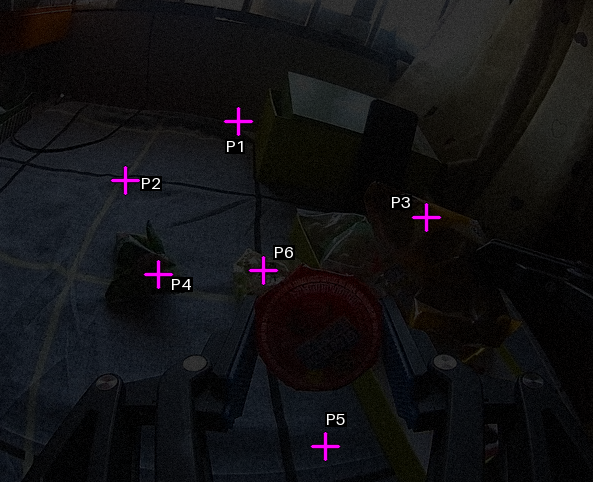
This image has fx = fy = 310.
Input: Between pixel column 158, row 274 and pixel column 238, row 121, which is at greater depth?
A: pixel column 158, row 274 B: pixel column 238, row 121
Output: B: pixel column 238, row 121
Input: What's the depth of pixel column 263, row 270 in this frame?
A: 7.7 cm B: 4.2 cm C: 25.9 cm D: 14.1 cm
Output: C: 25.9 cm
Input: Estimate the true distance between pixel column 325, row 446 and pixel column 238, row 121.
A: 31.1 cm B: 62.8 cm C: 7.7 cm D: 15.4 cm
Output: B: 62.8 cm
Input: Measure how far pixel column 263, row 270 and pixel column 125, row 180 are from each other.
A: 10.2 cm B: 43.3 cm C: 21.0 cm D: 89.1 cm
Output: C: 21.0 cm
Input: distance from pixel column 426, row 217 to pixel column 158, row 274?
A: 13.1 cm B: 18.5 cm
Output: B: 18.5 cm
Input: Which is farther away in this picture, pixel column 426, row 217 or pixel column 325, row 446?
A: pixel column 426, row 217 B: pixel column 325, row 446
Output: B: pixel column 325, row 446
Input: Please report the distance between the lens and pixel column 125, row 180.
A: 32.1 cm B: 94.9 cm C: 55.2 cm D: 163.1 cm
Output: A: 32.1 cm
